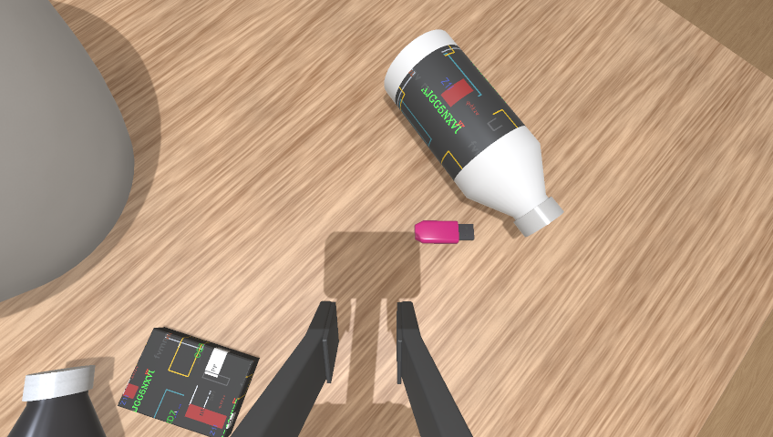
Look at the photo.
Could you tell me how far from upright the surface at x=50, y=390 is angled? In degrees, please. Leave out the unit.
65

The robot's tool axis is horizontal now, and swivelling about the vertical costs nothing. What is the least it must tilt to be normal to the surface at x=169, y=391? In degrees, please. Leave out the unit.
90

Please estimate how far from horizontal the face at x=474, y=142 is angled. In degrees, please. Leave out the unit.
34

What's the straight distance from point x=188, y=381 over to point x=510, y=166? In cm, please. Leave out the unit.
24.2

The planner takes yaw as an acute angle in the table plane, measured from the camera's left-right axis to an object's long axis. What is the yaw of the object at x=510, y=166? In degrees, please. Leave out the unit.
56

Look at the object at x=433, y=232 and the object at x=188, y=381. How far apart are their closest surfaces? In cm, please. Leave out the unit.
13.5

